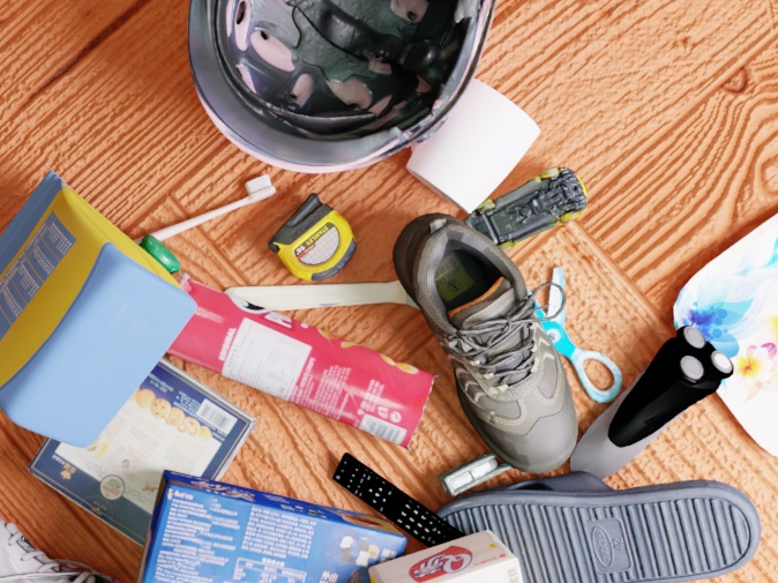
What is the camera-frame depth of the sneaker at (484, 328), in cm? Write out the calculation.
Edge pixels: (428, 213), (555, 469)
Real size parallel to the image plane ≈ 22.6 cm
Size in the image = √((555 − 428)² + (469 − 213)²) = 286 px
Focal length ≈ 1060 px
Distance = focal length × real size / size in the image = 1060 × 22.6 / 286 = 83.8 cm
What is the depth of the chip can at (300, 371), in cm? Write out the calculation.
Edge pixels: (188, 320), (421, 412)
Real size parallel to the image plane ≈ 21.3 cm
Size in the image = √((421 − 188)² + (412 − 320)²) = 251 px
Distance = focal length × real size / size in the image = 1060 × 21.3 / 251 = 90.0 cm
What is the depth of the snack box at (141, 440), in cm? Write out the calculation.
Edge pixels: (186, 372), (92, 514)
Real size parallel to the image plane ≈ 14.8 cm
Size in the image = √((186 − 92)² + (514 − 372)²) = 170 px
Distance = focal length × real size / size in the image = 1060 × 14.8 / 170 = 92.3 cm
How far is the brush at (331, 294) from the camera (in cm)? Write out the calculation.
Edge pixels: (237, 299), (407, 294)
Real size parallel to the image plane ≈ 14.9 cm
Size in the image = √((407 − 237)² + (299 − 294)²) = 170 px
Distance = focal length × real size / size in the image = 1060 × 14.9 / 170 = 92.9 cm
